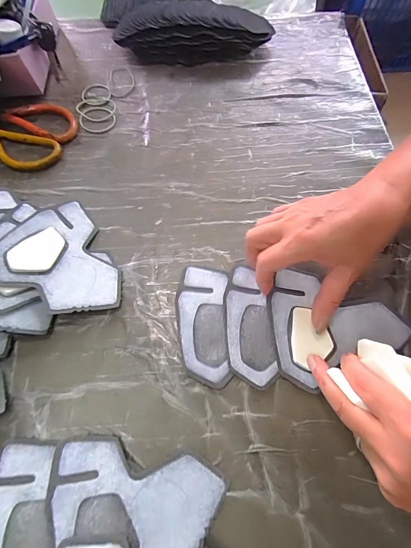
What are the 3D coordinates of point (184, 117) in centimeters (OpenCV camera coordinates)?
(-2.8, -21.5, 39.0)

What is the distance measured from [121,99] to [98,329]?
31.3 centimetres

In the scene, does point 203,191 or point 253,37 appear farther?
point 253,37

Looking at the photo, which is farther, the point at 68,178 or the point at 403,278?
the point at 68,178

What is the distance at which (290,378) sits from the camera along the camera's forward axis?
0.898ft

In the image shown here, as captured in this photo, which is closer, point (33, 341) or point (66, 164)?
point (33, 341)

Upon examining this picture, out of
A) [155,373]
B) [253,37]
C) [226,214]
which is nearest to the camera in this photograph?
[155,373]

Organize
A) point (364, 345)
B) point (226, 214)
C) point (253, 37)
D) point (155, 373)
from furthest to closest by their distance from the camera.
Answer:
1. point (253, 37)
2. point (226, 214)
3. point (155, 373)
4. point (364, 345)

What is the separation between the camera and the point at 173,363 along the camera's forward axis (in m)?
0.289

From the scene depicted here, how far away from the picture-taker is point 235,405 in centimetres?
27.3

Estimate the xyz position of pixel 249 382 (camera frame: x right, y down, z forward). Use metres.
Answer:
(0.041, 0.094, 0.276)

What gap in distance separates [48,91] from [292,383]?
0.489 metres

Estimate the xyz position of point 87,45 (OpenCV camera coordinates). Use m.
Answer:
(-0.180, -0.351, 0.433)

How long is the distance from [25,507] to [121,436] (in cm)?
7.9

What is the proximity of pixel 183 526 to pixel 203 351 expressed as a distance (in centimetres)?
12.3

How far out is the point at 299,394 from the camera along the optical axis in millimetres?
271

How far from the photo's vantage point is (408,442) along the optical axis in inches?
7.46

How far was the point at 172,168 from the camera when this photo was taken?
36.3cm

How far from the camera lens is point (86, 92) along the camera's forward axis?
0.404 meters

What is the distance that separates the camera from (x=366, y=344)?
0.240 metres

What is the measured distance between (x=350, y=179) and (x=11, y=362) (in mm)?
405

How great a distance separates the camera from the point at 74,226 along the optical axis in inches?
13.06

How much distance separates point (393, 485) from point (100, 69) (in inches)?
22.00
